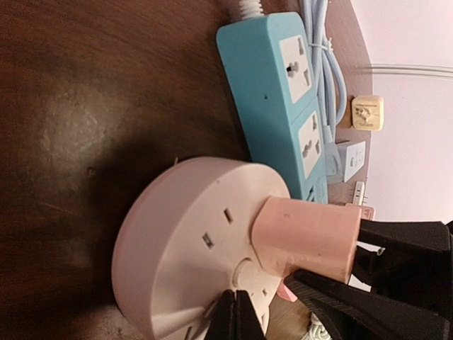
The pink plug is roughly 0.028 meters across.
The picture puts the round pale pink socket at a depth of 0.073 meters.
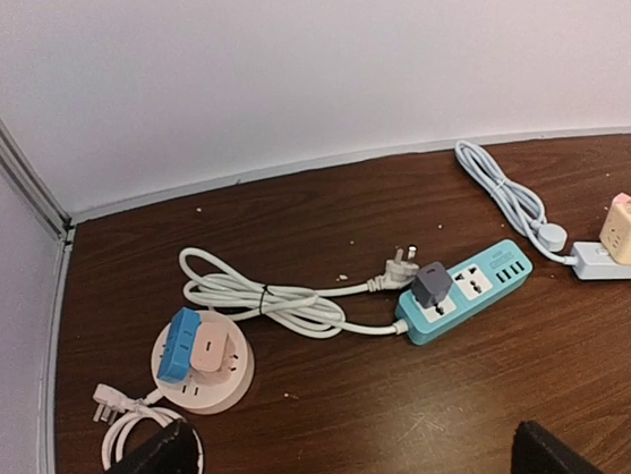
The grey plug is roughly 0.042 meters across.
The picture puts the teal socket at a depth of 0.379 meters.
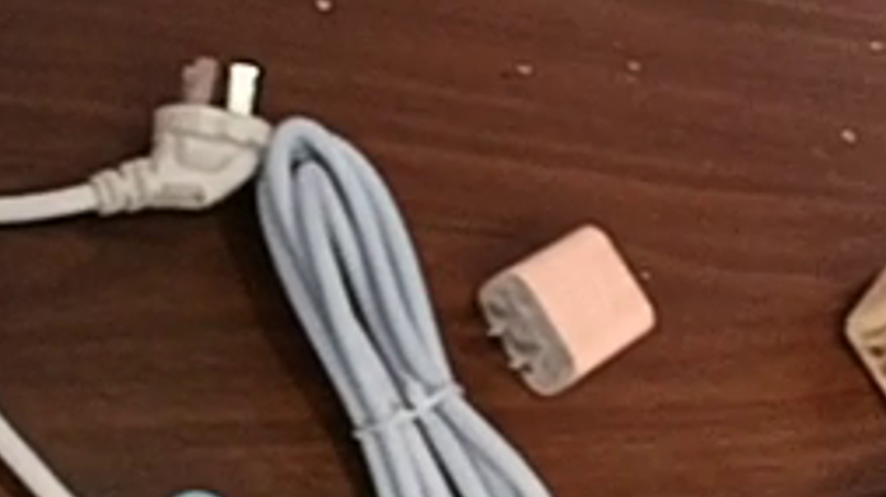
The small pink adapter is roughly 0.051 meters across.
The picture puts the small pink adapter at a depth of 0.371 meters.
